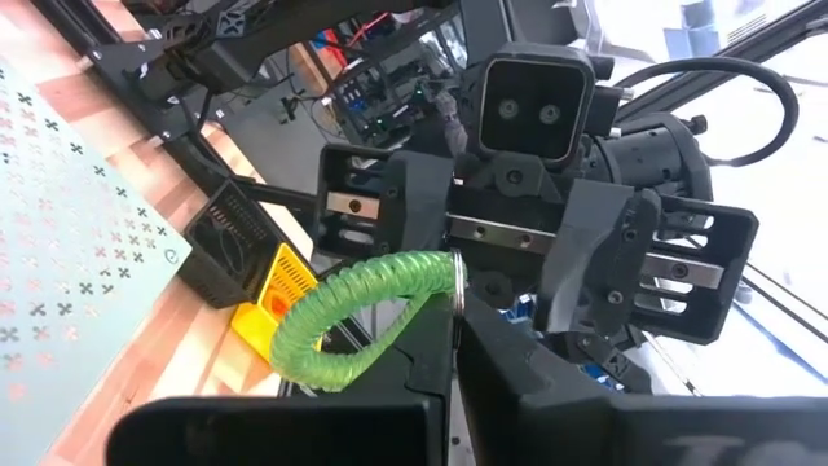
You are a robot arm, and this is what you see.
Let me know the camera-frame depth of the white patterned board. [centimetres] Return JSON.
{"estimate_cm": 21.2}
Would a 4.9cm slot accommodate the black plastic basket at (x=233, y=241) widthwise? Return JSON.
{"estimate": false}
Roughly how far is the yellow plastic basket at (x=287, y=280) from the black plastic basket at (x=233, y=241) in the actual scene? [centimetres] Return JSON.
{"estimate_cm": 9.7}
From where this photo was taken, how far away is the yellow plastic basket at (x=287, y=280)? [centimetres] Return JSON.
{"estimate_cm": 62.4}
